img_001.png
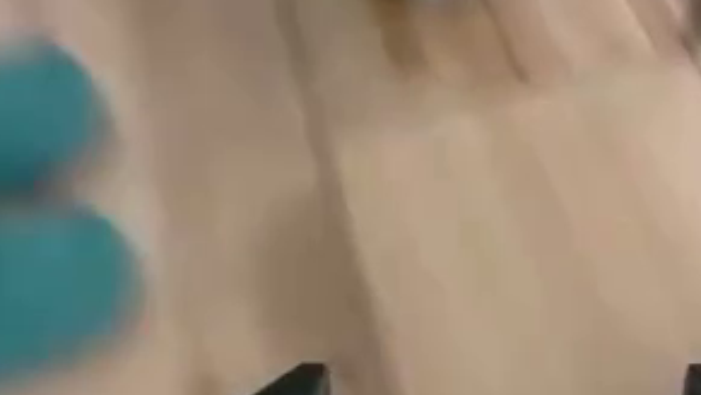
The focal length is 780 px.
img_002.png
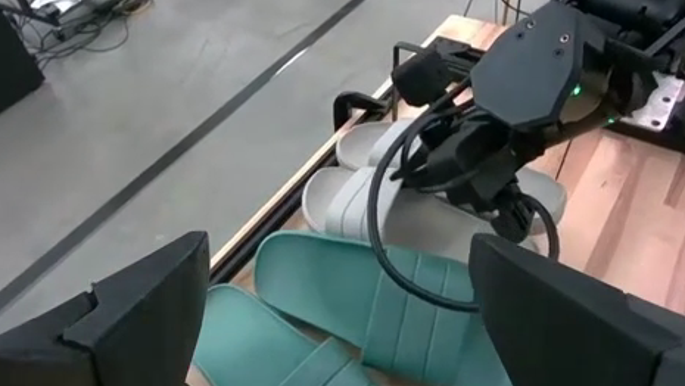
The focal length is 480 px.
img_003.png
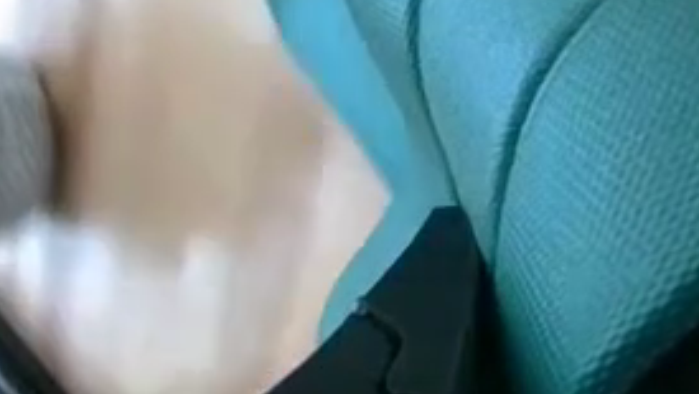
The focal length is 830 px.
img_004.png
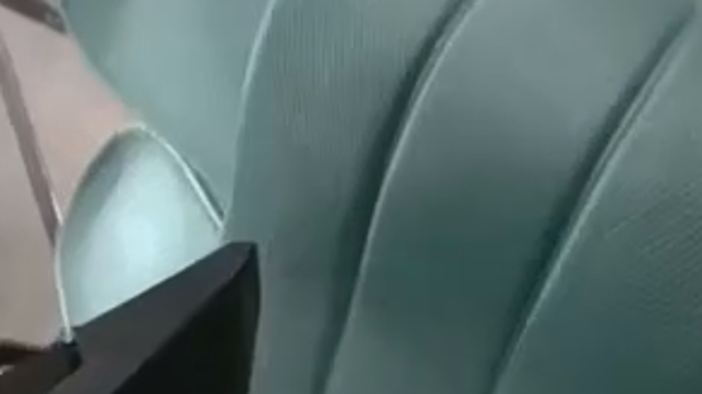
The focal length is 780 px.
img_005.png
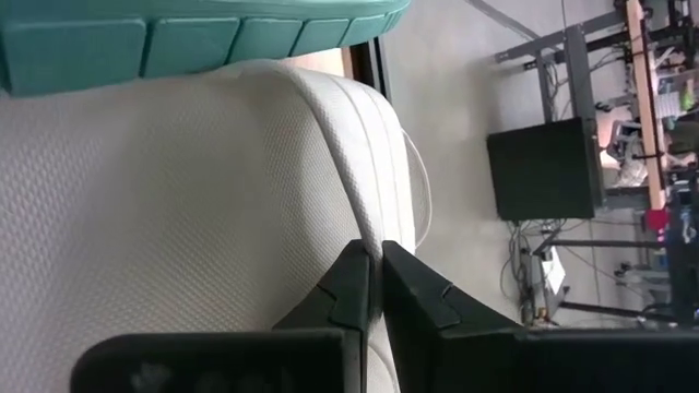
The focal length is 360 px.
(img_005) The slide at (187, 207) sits 0.118 meters from the camera.
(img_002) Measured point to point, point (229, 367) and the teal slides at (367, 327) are 0.130 meters apart.
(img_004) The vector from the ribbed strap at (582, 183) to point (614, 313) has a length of 0.015 meters.
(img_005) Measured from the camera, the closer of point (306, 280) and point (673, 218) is point (306, 280).
